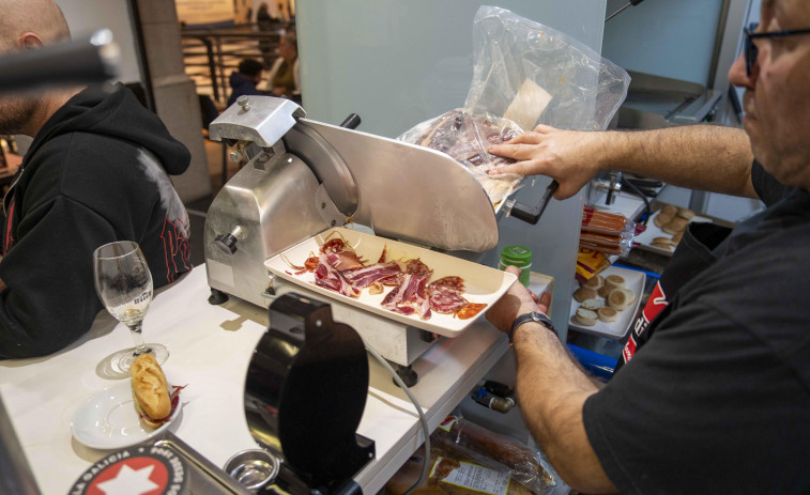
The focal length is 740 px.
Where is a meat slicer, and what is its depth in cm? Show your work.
Location: (329, 197)
Edge pixels: (224, 186), (495, 237)
Size in pixels = √((495 - 224)² + (237 - 186)²) = 276 px
Actual size ≈ 43.0 cm
Depth = focal length × actual size / size in pixels = 740 × 43.0 / 276 = 115.3 cm
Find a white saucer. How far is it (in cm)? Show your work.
Location: (112, 419)
Edge pixels: (71, 421), (177, 416)
Size in pixels = √((177 - 71)² + (421 - 416)²) = 106 px
Actual size ≈ 14.0 cm
Depth = focal length × actual size / size in pixels = 740 × 14.0 / 106 = 97.7 cm
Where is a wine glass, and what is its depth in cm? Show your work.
Location: (126, 295)
Edge pixels: (115, 242), (139, 355)
Size in pixels = √((139 - 115)² + (355 - 242)²) = 116 px
Actual size ≈ 16.8 cm
Depth = focal length × actual size / size in pixels = 740 × 16.8 / 116 = 107.2 cm
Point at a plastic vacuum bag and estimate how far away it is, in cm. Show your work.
Location: (521, 93)
Edge pixels: (403, 140), (596, 52)
Size in pixels = √((596 - 403)² + (140 - 52)²) = 212 px
Actual size ≈ 37.1 cm
Depth = focal length × actual size / size in pixels = 740 × 37.1 / 212 = 129.5 cm
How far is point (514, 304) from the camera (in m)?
1.107
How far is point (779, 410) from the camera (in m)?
0.731
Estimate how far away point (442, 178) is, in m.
1.076
